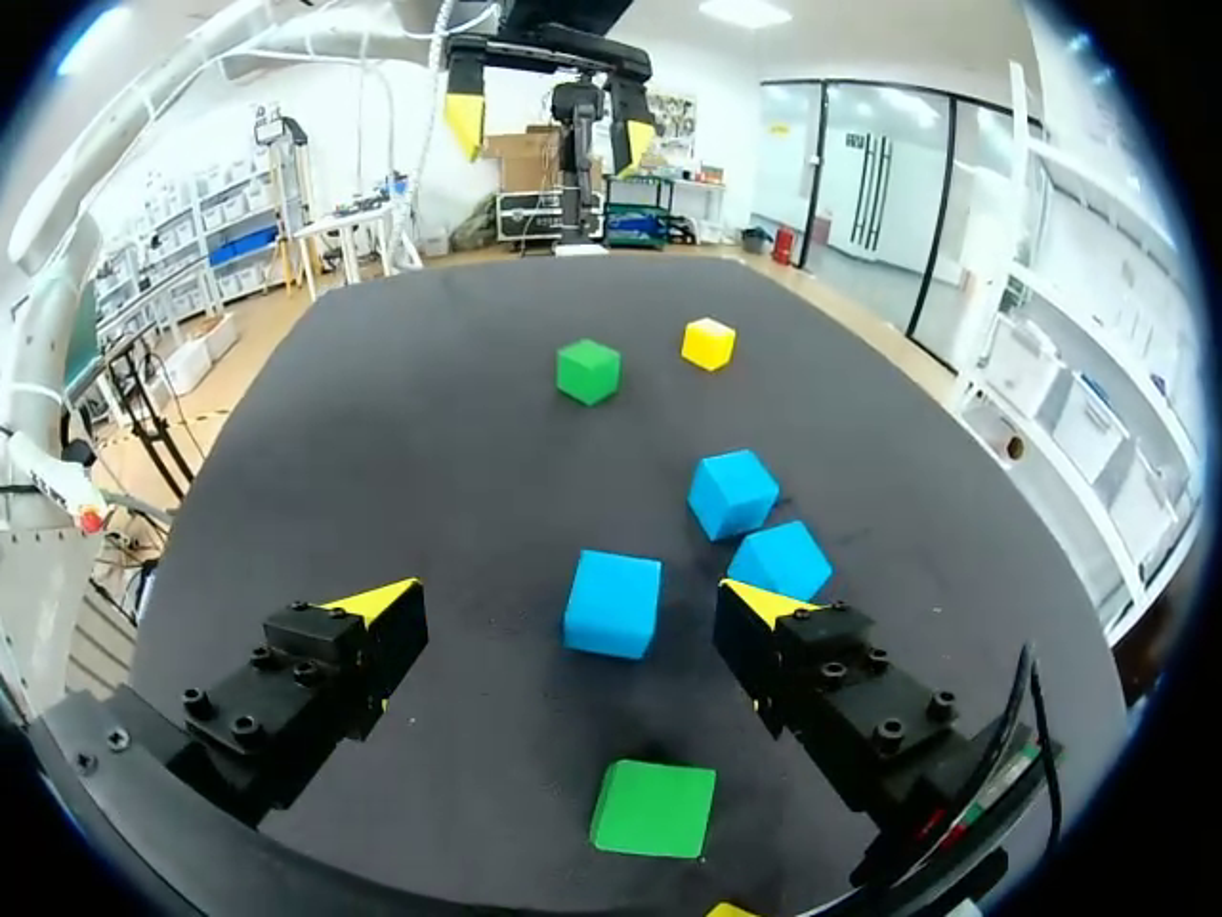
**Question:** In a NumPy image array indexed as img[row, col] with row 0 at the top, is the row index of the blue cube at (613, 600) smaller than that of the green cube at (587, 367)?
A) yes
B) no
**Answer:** B

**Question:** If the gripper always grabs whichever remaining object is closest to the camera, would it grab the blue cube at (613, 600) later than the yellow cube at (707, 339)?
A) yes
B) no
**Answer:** B

